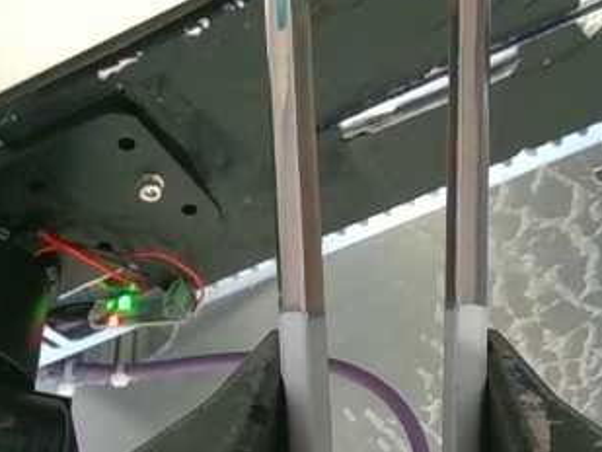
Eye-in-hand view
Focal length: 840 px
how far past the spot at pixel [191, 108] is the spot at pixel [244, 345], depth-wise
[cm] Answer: 11.0
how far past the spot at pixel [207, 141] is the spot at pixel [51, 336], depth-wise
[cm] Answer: 8.1
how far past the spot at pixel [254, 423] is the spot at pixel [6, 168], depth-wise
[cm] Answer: 22.1
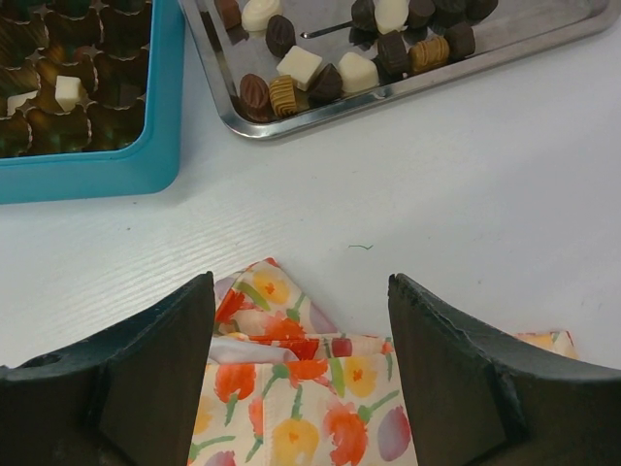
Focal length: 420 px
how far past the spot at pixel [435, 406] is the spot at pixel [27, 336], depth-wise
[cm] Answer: 18.9
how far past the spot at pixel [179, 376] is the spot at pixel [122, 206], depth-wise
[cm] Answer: 20.8
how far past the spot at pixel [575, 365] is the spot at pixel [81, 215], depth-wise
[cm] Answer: 24.1
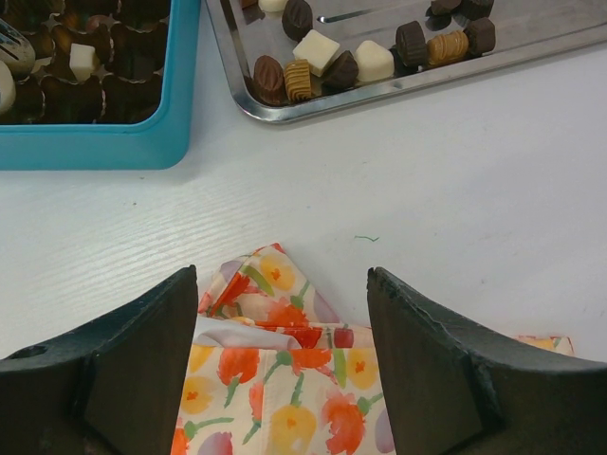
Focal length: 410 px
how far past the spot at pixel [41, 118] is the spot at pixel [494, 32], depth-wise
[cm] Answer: 4.8
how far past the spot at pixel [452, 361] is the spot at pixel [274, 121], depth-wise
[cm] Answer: 23.5
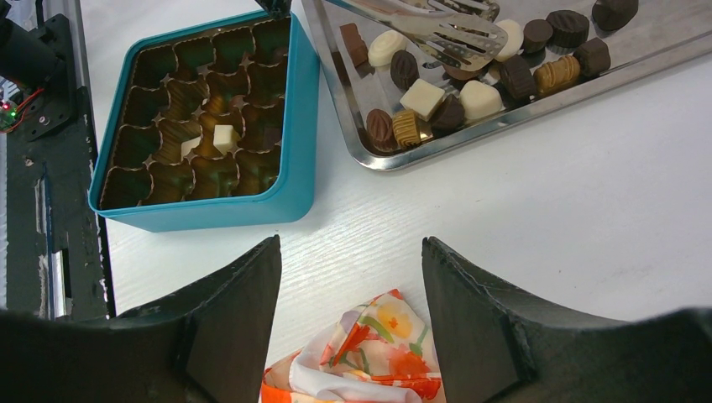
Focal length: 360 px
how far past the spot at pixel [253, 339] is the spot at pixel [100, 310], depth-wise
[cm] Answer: 22.9
